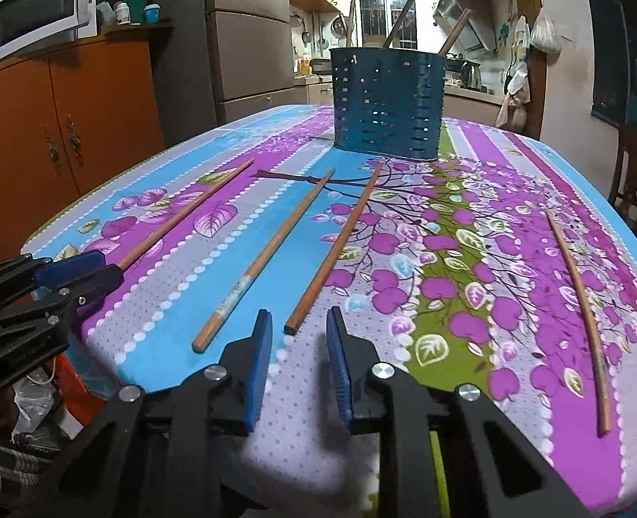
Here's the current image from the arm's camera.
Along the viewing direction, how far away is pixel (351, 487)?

7.8 cm

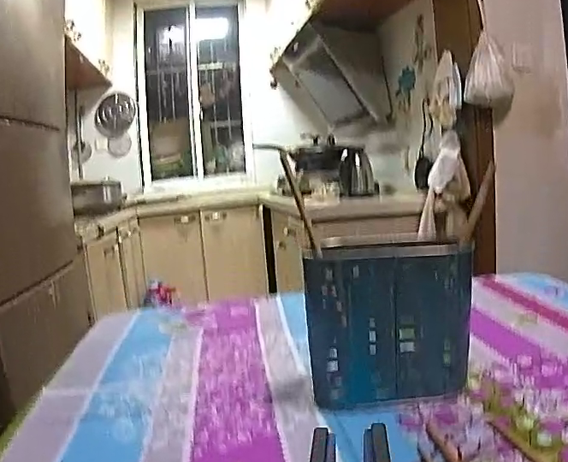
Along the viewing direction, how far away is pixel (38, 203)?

110.3 cm

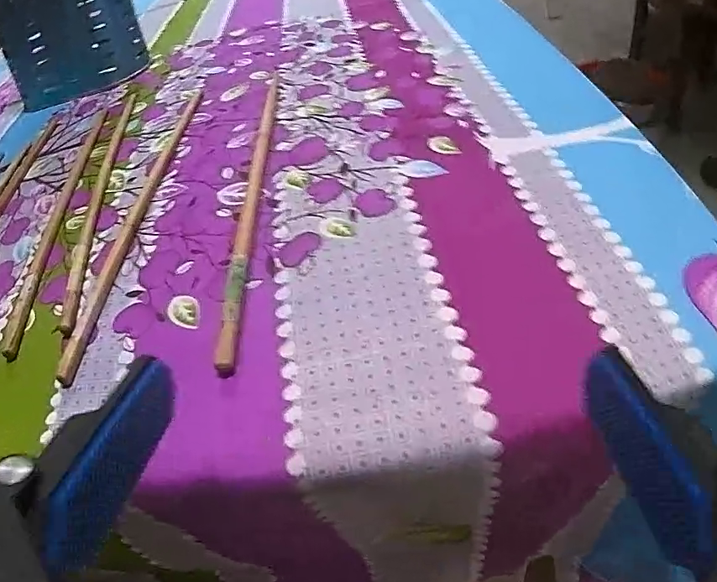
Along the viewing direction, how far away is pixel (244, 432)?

15.7 cm

